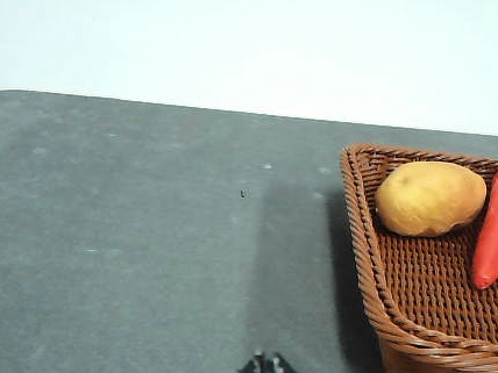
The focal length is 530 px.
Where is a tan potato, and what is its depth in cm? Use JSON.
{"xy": [426, 199], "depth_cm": 40.5}
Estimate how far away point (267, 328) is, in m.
0.328
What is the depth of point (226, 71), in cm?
67.0
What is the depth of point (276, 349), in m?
0.314
